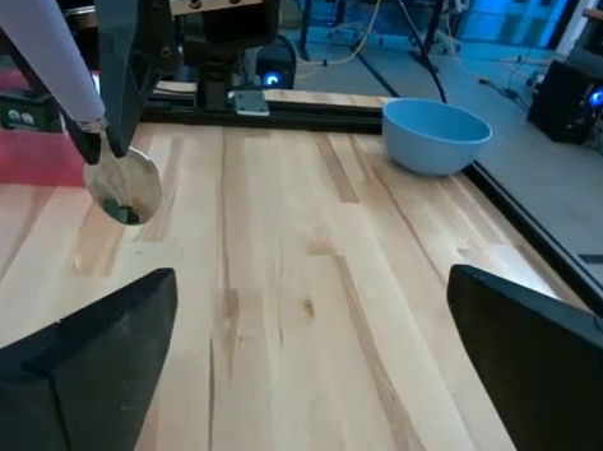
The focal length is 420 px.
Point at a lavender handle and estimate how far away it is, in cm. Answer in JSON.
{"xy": [26, 12], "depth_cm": 10.9}
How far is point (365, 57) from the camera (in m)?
4.207
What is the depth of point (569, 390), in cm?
7.3
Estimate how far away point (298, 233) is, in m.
0.444
